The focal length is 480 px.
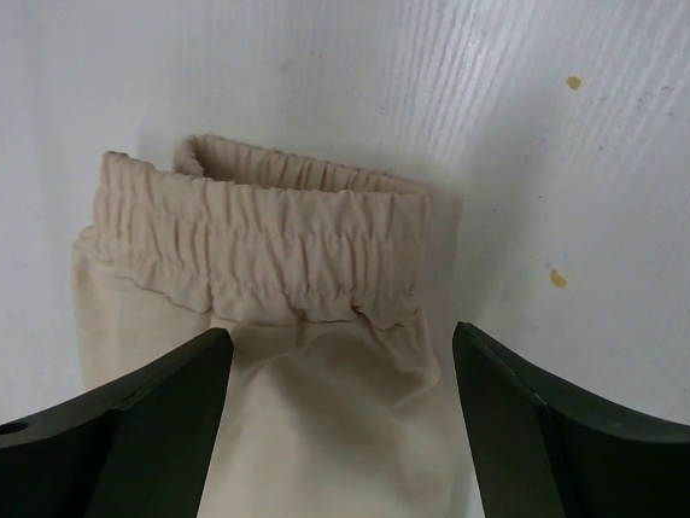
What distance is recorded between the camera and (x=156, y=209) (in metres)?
0.155

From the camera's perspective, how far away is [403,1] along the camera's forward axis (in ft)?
0.512

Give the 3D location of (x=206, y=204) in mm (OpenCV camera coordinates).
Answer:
(-43, -17, 149)

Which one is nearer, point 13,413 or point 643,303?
point 643,303

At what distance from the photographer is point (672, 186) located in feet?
0.461

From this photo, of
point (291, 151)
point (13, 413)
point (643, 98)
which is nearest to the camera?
point (643, 98)

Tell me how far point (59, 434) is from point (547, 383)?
8.6cm

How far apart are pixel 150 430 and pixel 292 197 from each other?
77 millimetres

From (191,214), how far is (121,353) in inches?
2.42

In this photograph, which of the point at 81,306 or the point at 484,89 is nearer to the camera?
the point at 484,89

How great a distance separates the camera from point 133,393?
0.307 feet

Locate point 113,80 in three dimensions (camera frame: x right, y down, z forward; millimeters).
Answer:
(-106, -82, 222)

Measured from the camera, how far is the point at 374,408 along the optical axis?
6.58 inches

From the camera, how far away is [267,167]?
190mm

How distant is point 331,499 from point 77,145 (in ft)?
0.694

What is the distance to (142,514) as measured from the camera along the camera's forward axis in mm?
89

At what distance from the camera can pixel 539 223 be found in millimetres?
161

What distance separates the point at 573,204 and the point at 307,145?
0.329 feet

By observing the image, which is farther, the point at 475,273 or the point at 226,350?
the point at 475,273

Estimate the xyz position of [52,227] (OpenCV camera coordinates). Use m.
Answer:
(-0.172, -0.018, 0.283)

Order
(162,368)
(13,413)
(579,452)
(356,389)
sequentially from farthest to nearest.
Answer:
1. (13,413)
2. (356,389)
3. (162,368)
4. (579,452)

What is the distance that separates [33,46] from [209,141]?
116 millimetres

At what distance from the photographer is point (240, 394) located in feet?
0.527
